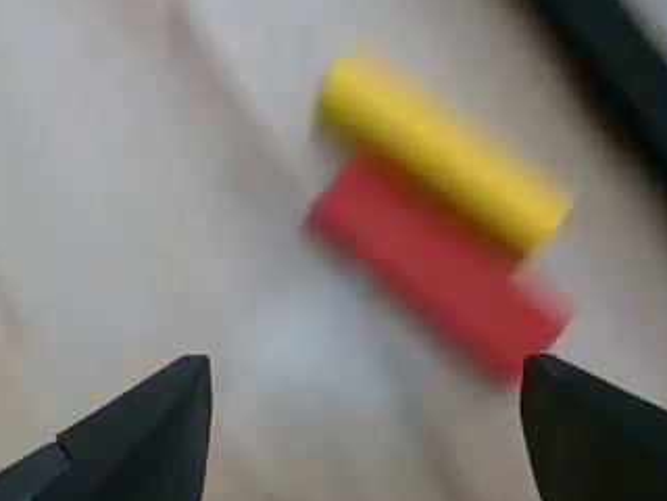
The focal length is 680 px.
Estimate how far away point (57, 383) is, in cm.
19.4
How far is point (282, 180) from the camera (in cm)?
20.8
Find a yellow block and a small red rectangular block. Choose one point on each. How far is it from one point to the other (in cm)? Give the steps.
Yellow block: at (376, 107), depth ≈ 18.7 cm
Small red rectangular block: at (445, 268), depth ≈ 18.7 cm
Difference across the image ≈ 4.8 cm
Depth difference = 18.7 − 18.7 = 0.0 cm
Total distance = √(difference across the image² + depth difference²) = √(4.8² + 0.0²) = 4.8 cm
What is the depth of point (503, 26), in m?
0.221
